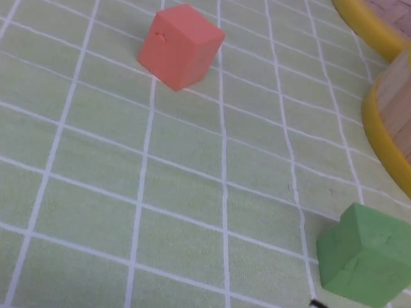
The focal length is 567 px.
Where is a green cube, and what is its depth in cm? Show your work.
Location: (369, 255)
Edge pixels: (352, 299), (386, 215)
Apparent size = √((386 − 352)² + (299 − 215)²) = 91 px
True size ≈ 4.8 cm
Distance = focal length × true size / apparent size = 567 × 4.8 / 91 = 29.9 cm
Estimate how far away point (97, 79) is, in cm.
34.4
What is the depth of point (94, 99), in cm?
32.9
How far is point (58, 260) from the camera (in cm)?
24.2
